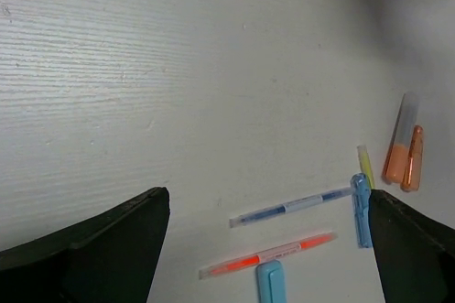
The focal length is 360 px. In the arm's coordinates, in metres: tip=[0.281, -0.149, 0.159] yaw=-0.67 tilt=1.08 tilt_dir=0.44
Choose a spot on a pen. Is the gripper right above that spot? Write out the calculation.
Pen: pixel (251, 260)
Where the gripper would land: (146, 183)
Error right in the image ≈ 0.092 m
Error up in the image ≈ -0.071 m
Image right, in the arm's axes = (cos(yaw), sin(yaw)) = (cos(-0.67), sin(-0.67)) = (0.784, -0.621)
Image up, in the arm's axes = (-sin(yaw), cos(yaw)) = (0.621, 0.784)
Move = error right × image right + error up × image up = 0.092 × (0.784, -0.621) + (-0.071) × (0.621, 0.784) = (0.028, -0.113) m
Goal = tip + move = (0.281, -0.149) + (0.028, -0.113) = (0.309, -0.262) m
Distance to move = √(0.028² + (-0.113)²) = 0.116 m
Lined up (within 0.02 m)? 0.116 ≥ 0.02, so no
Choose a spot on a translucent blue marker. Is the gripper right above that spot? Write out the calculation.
Translucent blue marker: pixel (318, 199)
Where the gripper would land: (146, 183)
Error right in the image ≈ 0.173 m
Error up in the image ≈ -0.021 m
Image right, in the arm's axes = (cos(yaw), sin(yaw)) = (cos(-0.67), sin(-0.67)) = (0.784, -0.621)
Image up, in the arm's axes = (-sin(yaw), cos(yaw)) = (0.621, 0.784)
Move = error right × image right + error up × image up = 0.173 × (0.784, -0.621) + (-0.021) × (0.621, 0.784) = (0.123, -0.124) m
Goal = tip + move = (0.281, -0.149) + (0.123, -0.124) = (0.404, -0.273) m
Distance to move = √(0.123² + (-0.124)²) = 0.175 m
Lined up (within 0.02 m)? 0.175 ≥ 0.02, so no
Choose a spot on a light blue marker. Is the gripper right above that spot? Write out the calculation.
Light blue marker: pixel (269, 272)
Where the gripper would land: (146, 183)
Error right in the image ≈ 0.108 m
Error up in the image ≈ -0.083 m
Image right, in the arm's axes = (cos(yaw), sin(yaw)) = (cos(-0.67), sin(-0.67)) = (0.784, -0.621)
Image up, in the arm's axes = (-sin(yaw), cos(yaw)) = (0.621, 0.784)
Move = error right × image right + error up × image up = 0.108 × (0.784, -0.621) + (-0.083) × (0.621, 0.784) = (0.033, -0.132) m
Goal = tip + move = (0.281, -0.149) + (0.033, -0.132) = (0.314, -0.281) m
Distance to move = √(0.033² + (-0.132)²) = 0.136 m
Lined up (within 0.02 m)? 0.136 ≥ 0.02, so no
